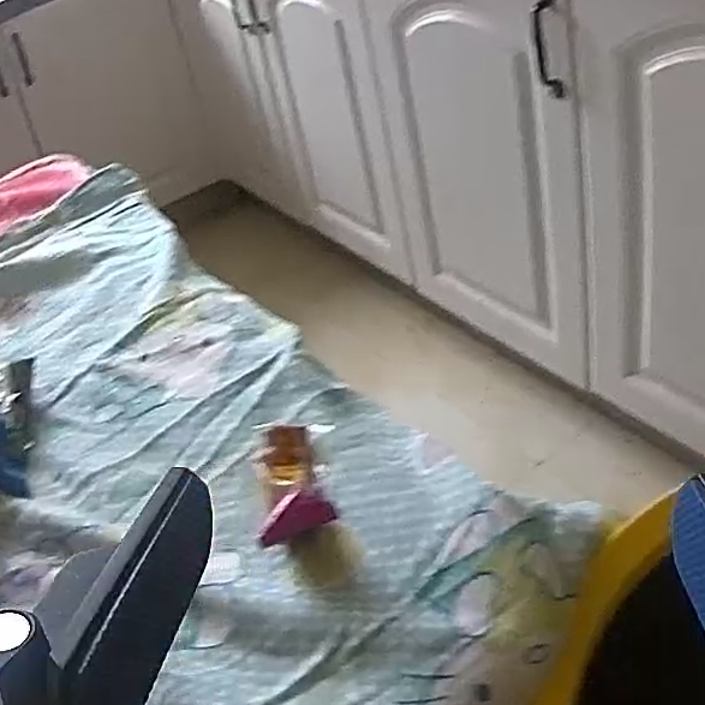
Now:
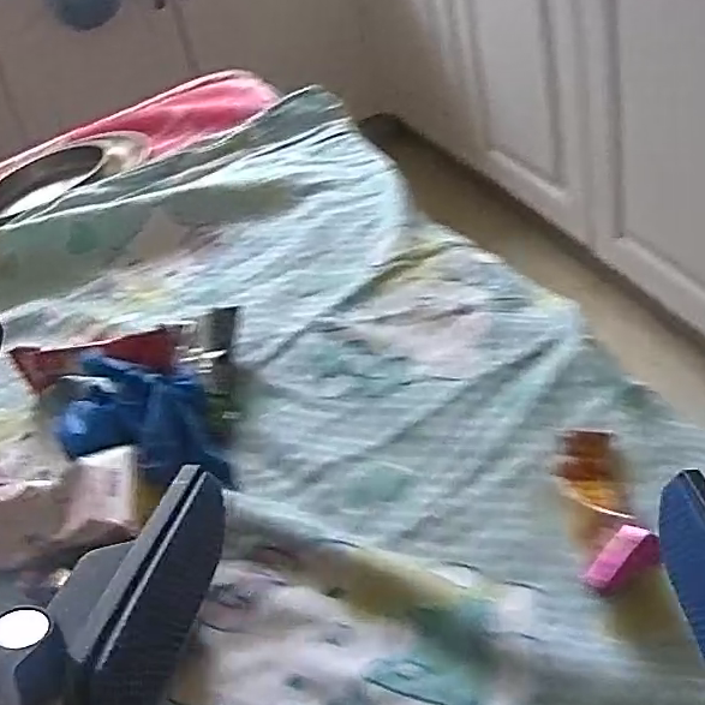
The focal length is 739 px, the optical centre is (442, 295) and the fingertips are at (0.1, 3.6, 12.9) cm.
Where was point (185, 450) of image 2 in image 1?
out of view
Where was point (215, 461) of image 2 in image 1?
[14, 479]
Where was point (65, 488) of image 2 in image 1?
out of view
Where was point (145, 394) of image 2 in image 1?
out of view
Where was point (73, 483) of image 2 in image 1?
out of view
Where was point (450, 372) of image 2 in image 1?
[193, 393]
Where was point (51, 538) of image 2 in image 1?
out of view
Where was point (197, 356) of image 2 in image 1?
[1, 399]
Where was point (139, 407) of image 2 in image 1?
out of view
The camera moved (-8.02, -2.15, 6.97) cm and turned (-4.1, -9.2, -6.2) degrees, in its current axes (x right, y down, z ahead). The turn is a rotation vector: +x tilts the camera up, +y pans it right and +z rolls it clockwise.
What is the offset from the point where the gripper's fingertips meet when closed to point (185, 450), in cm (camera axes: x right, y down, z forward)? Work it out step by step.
In image 1: out of view, so can't triangulate
Estimated depth ≈ 28.7 cm
Right of the camera ≈ -10.6 cm
Down from the camera ≈ 6.4 cm
From the fingertips = (right, down, depth) − fingertips = (-10.6, 6.4, 28.7) − (0.1, 3.6, 12.9) = (-10.7, 2.8, 15.8) cm
If I closed now, would that point be between the fingertips? no
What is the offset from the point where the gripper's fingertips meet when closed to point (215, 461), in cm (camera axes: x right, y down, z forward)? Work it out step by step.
In image 1: (14, 479)
Lens distortion: too large to triangulate
Estimated depth ≈ 29.2 cm
Right of the camera ≈ -9.4 cm
Down from the camera ≈ 6.9 cm
From the fingertips = (right, down, depth) − fingertips = (-9.4, 6.9, 29.2) − (0.1, 3.6, 12.9) = (-9.5, 3.3, 16.3) cm
If I closed now, would that point be between the fingertips? no
